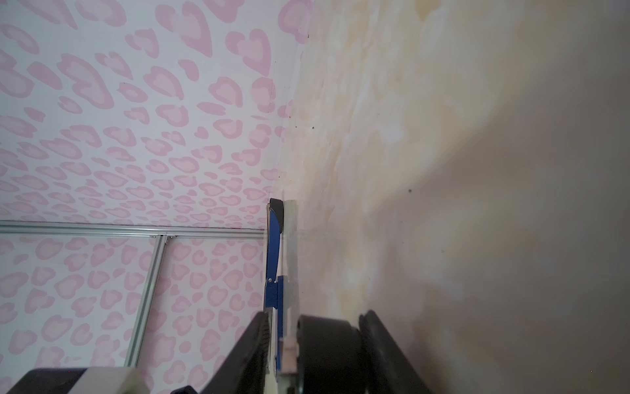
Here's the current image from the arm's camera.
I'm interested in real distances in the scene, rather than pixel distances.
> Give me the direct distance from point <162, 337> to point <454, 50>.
39.5 in
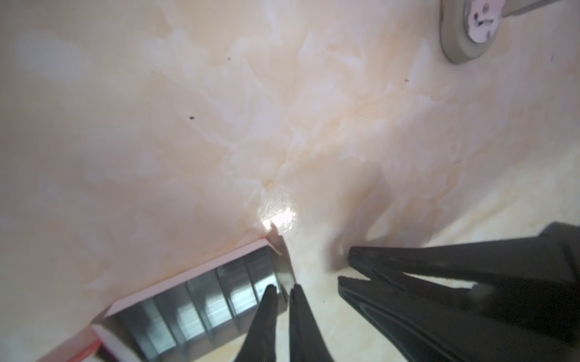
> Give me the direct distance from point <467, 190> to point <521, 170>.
2.6 in
